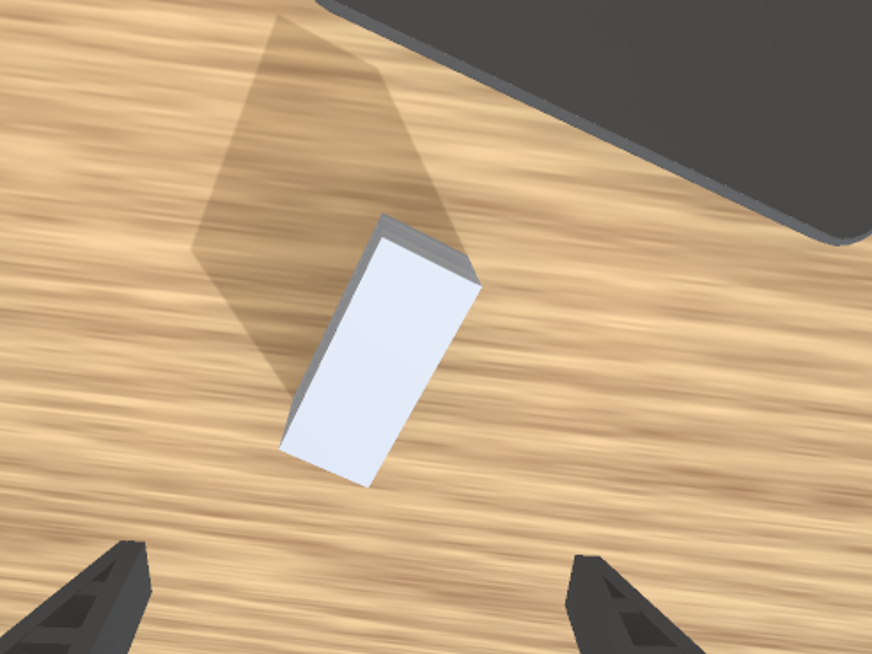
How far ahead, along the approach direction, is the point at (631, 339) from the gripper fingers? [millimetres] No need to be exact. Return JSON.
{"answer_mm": 87}

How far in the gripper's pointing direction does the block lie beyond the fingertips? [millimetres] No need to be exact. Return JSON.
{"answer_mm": 58}

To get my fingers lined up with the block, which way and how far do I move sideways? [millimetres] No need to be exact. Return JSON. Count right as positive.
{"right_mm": 3}

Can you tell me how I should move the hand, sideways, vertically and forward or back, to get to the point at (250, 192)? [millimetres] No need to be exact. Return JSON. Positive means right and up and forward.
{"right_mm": -28, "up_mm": 43, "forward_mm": 89}

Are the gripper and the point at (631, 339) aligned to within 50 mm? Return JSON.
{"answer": false}

